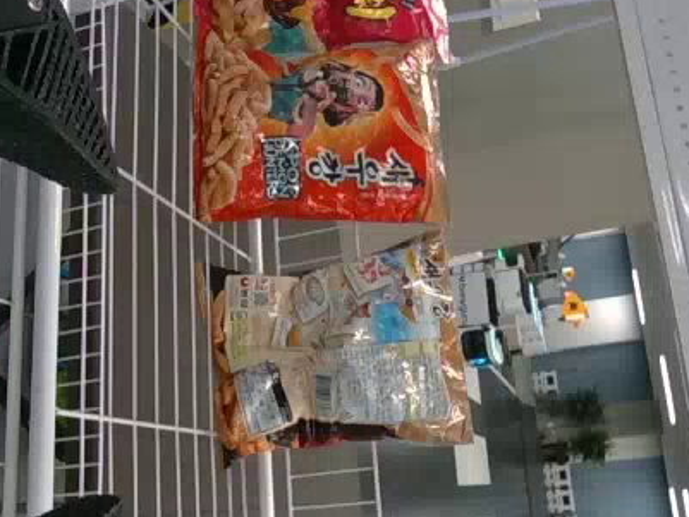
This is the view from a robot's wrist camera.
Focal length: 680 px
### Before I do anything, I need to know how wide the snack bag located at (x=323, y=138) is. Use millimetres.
135 mm

